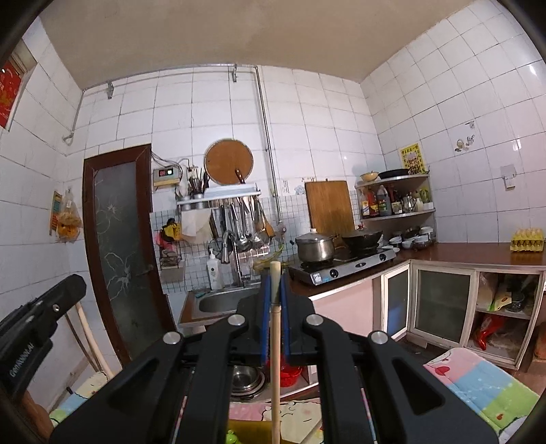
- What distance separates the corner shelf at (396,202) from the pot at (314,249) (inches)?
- Close to 40 inches.
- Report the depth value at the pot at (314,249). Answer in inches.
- 49 inches, roughly.
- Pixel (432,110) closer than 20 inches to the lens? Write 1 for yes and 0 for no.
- 0
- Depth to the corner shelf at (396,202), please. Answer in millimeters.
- Around 1673 millimeters.
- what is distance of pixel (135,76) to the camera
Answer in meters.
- I'd estimate 1.25 meters.
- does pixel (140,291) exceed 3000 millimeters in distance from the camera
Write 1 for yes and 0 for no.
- 0
